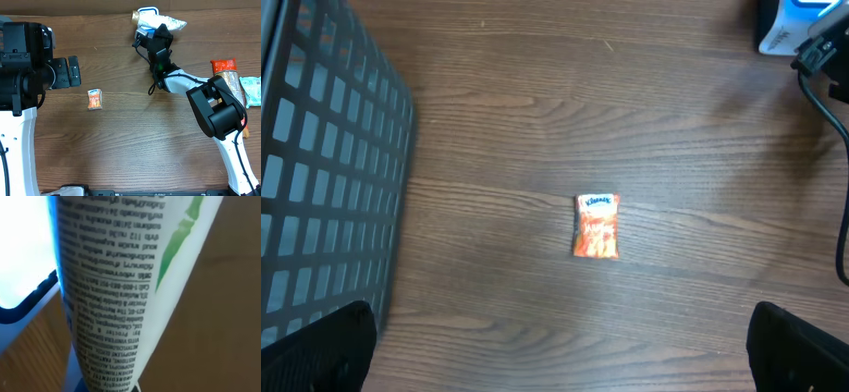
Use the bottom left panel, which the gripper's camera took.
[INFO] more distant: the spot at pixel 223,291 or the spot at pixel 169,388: the spot at pixel 169,388
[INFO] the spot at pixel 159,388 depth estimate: 35.5 cm
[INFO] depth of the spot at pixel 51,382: 25.4 cm
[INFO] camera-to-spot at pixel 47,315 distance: 26.1 cm
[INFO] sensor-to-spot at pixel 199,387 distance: 34.7 cm
